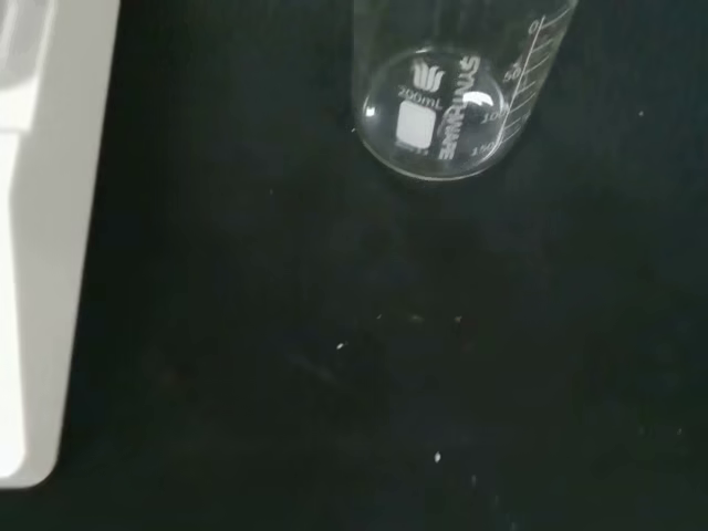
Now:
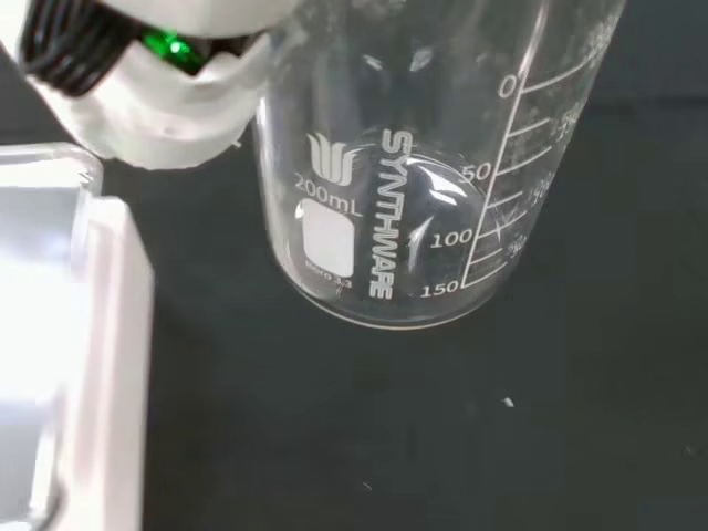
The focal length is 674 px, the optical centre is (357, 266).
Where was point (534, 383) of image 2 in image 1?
[561, 52]
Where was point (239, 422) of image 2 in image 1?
[224, 60]
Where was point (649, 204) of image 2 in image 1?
out of view
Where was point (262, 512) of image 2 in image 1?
[243, 148]
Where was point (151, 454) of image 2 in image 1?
[126, 81]
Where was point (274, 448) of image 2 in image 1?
[261, 90]
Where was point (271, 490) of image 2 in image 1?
[254, 129]
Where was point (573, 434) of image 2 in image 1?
[594, 106]
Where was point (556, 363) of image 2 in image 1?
[591, 34]
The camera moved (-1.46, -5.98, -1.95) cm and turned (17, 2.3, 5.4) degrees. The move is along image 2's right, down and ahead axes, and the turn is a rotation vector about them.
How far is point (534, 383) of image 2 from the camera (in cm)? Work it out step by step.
Same point in image 1: (561, 52)
Lens distortion: small
Without the rotation = (561, 52) rotated by (-17, -2.3, -5.4) degrees = (512, 244)
Shift in y = 244 - 383 = -139 px
Pixels from centre = 244 - 266 = -22 px
Depth = (focal length * move down - pixels from centre * move ahead) / shift = (674 * (-5.98) - (-22) * (-1.95)) / (-139) = (-4030.52 - 42.9) / (-139) = -4073.42 / (-139) = 29.3 cm
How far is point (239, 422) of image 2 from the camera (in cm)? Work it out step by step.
Same point in image 1: (224, 60)
Lens distortion: small
Without the rotation = (224, 60) rotated by (-17, -2.3, -5.4) degrees = (193, 279)
Shift in y = 279 - 422 = -143 px
Pixels from centre = 279 - 266 = 13 px
Depth = (focal length * move down - pixels from centre * move ahead) / shift = (674 * (-5.98) - 13 * (-1.95)) / (-143) = (-4030.52 - (-25.35)) / (-143) = -4005.17 / (-143) = 28.0 cm
